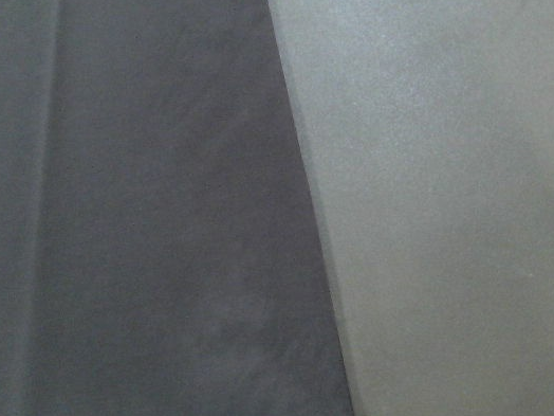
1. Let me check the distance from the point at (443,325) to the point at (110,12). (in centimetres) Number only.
22.8
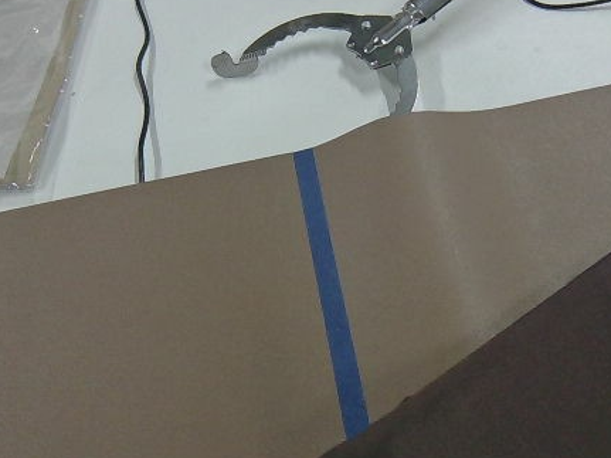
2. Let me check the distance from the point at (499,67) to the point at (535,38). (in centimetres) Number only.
3.9
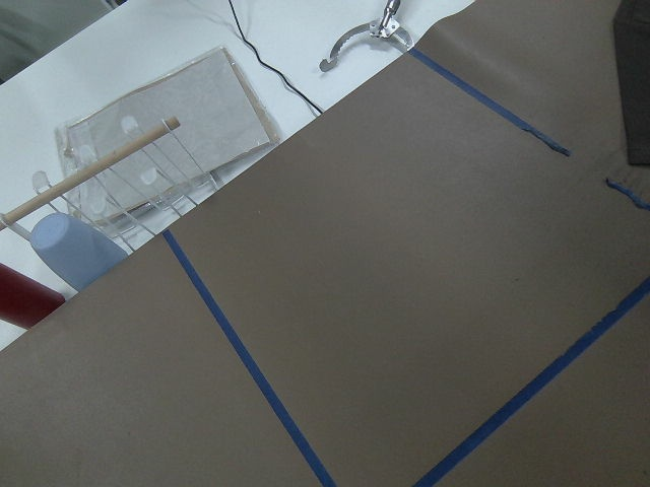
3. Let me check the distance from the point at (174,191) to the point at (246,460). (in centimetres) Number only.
44.2
